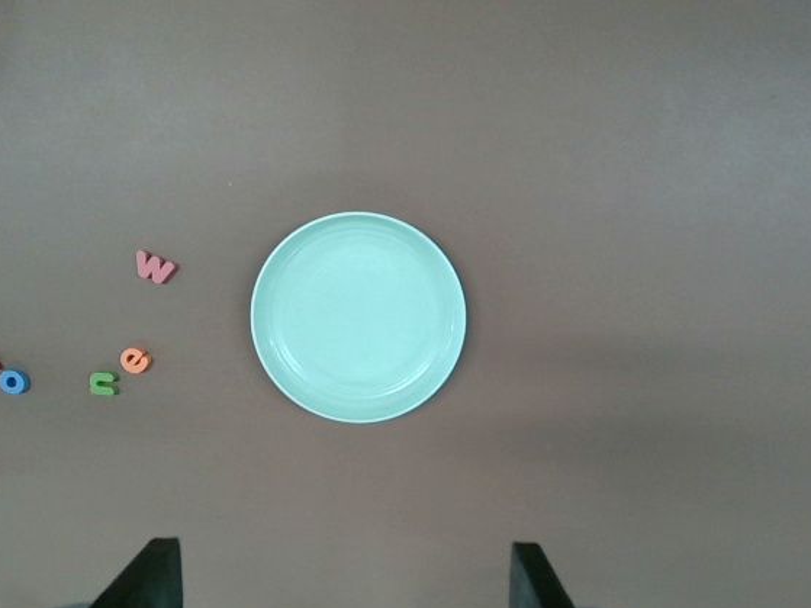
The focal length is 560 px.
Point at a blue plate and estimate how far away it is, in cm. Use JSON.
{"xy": [357, 298], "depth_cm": 53.2}
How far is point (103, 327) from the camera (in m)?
0.550
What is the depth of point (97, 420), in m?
0.574
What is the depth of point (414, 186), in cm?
51.3
